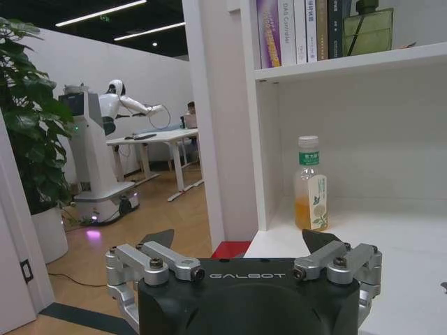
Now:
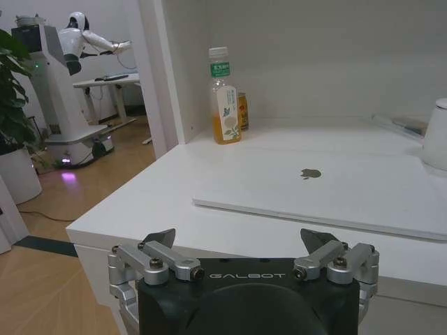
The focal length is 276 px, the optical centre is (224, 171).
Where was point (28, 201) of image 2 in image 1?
[55, 261]
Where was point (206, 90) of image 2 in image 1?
[277, 170]
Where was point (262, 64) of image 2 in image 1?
[333, 145]
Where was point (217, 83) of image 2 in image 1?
[306, 170]
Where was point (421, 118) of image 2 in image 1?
out of view
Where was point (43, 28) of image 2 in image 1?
[87, 95]
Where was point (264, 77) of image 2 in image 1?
[335, 157]
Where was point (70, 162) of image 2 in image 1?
[97, 219]
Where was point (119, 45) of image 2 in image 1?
[152, 108]
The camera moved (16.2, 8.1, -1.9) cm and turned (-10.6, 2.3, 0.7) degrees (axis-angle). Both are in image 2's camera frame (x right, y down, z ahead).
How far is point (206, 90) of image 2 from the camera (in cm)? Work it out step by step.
In image 1: (277, 170)
Lens distortion: small
Corrected for the turn = (277, 170) rotated by (10.6, -2.3, -0.7) degrees = (266, 118)
Disparity in x = 266 − 206 = 60 px
Pixels from centre = 266 − 224 = 42 px
Depth = (focal length × move right − pixels from centre × move ahead) / disparity = (276 × 16.2 − 42 × (-1.9)) / 60 = (4471.2 − (-79.8)) / 60 = 4551 / 60 = 75.8 cm
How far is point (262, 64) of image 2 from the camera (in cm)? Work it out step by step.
In image 1: (333, 145)
Lens distortion: small
Corrected for the turn = (333, 145) rotated by (10.6, -2.3, -0.7) degrees = (323, 91)
Disparity in x = 323 − 262 = 61 px
Pixels from centre = 323 − 224 = 99 px
Depth = (focal length × move right − pixels from centre × move ahead) / disparity = (276 × 16.2 − 99 × (-1.9)) / 61 = (4471.2 − (-188.1)) / 61 = 4659.3 / 61 = 76.4 cm
